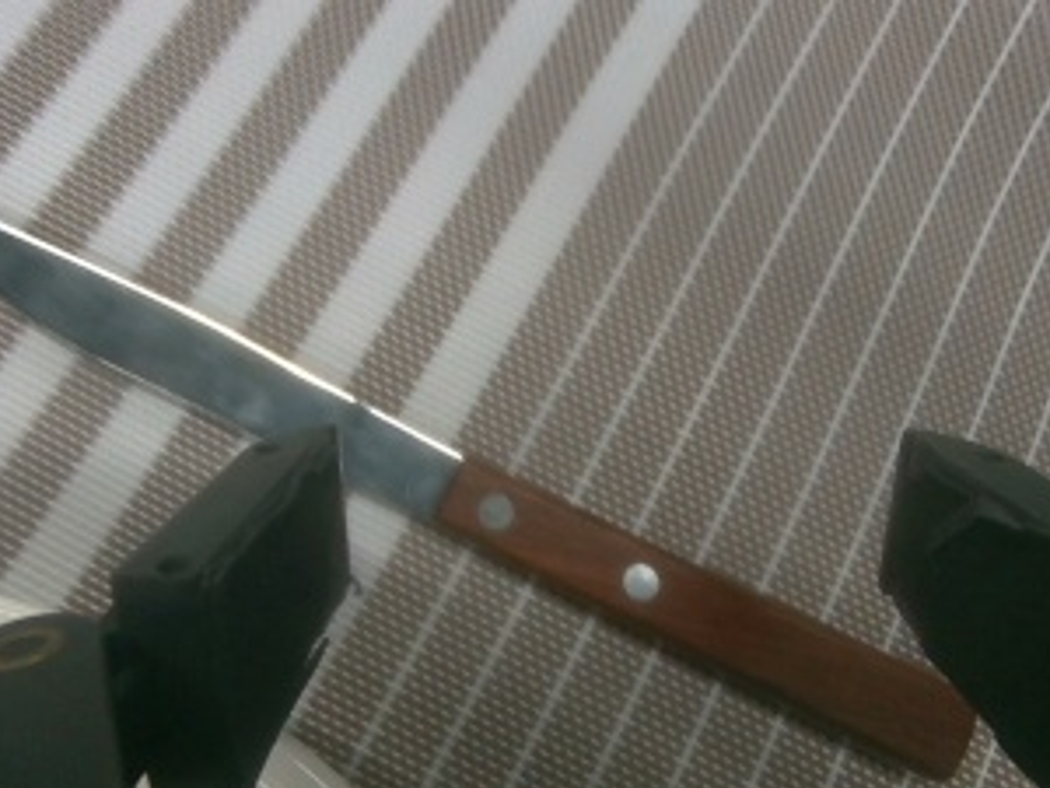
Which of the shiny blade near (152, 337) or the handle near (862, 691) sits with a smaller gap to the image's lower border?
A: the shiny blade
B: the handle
B

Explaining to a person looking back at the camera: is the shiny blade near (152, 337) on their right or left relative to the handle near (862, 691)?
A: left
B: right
B

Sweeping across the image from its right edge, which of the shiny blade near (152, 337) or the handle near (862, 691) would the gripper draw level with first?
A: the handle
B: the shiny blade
A

